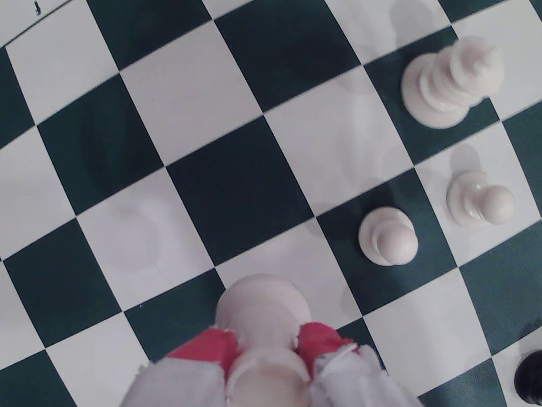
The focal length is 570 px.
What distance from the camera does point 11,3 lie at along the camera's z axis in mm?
192

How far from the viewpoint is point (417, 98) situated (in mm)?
178

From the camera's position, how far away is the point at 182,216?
19.2 centimetres

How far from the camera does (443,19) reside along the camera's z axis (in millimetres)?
183

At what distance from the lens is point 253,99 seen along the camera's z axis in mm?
188

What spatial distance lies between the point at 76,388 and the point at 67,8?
0.481 ft

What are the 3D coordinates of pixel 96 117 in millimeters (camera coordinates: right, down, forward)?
(-62, -31, 192)

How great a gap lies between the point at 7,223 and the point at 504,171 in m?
0.184

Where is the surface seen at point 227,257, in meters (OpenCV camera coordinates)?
(-0.015, 0.018, 0.191)

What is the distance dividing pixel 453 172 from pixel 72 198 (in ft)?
0.441

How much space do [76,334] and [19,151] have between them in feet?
0.238

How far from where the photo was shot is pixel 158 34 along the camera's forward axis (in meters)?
0.189

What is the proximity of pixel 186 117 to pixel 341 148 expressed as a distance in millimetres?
53

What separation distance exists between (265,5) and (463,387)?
155mm

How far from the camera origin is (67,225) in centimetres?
19.4

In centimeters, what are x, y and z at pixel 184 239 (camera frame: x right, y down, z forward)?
(-2.9, 1.2, 19.2)

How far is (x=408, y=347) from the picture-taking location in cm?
18.9

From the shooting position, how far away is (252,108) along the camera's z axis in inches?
7.43
